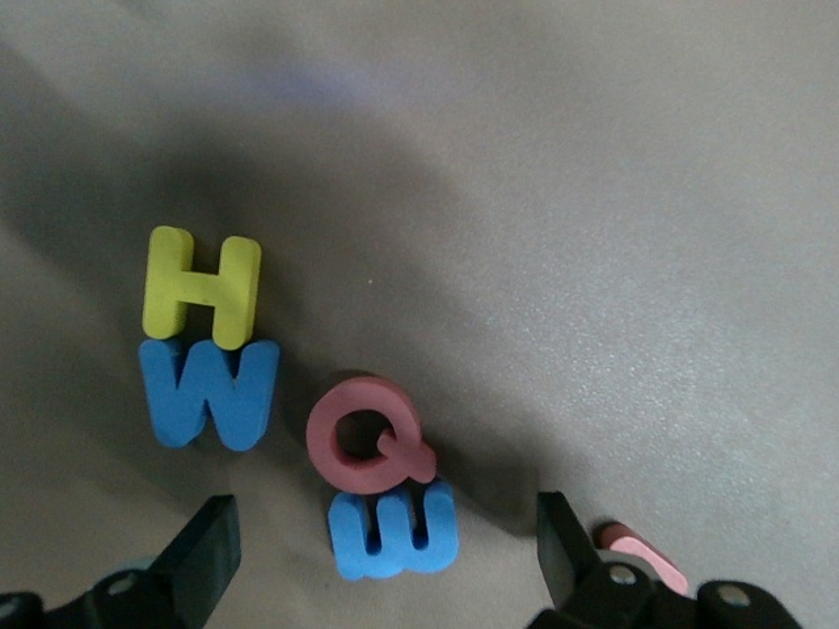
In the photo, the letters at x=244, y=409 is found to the left of the gripper.
